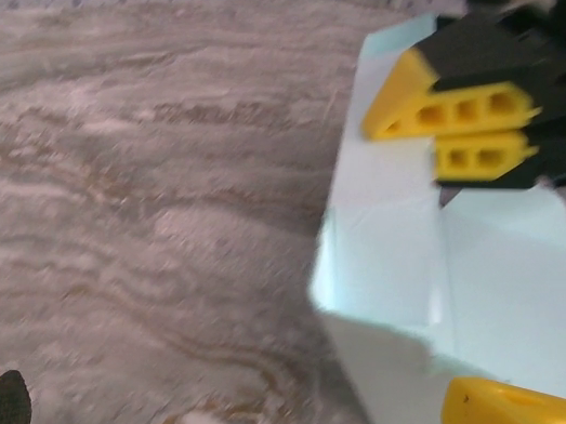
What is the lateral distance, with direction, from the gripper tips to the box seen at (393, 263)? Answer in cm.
6 centimeters to the right
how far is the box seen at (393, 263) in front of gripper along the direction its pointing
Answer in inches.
2 inches
